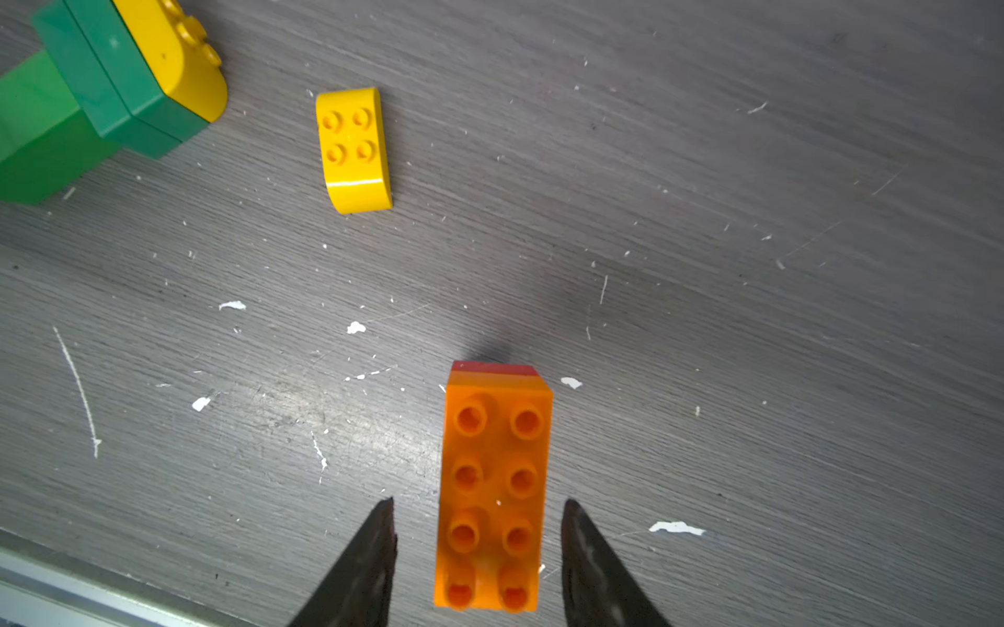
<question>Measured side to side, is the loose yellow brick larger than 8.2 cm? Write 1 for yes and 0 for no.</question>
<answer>0</answer>
